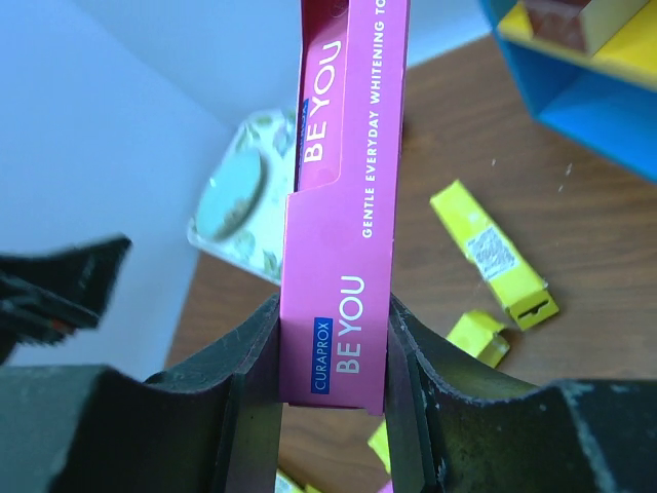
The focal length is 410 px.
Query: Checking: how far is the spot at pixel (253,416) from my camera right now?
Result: It's roughly 0.087 meters from the lens.
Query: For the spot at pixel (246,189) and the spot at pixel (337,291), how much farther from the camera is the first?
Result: Estimated 0.637 meters.
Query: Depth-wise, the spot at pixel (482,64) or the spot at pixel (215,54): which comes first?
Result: That would be the spot at pixel (482,64).
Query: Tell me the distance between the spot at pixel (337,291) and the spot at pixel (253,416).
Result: The distance is about 0.045 meters.
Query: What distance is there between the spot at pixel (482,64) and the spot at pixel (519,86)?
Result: Roughly 0.151 meters in a straight line.
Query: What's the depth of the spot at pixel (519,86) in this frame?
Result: That's 0.411 meters.
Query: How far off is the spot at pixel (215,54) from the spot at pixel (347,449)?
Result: 0.697 meters or so.
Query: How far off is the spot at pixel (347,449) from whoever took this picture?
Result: I'd estimate 0.439 meters.
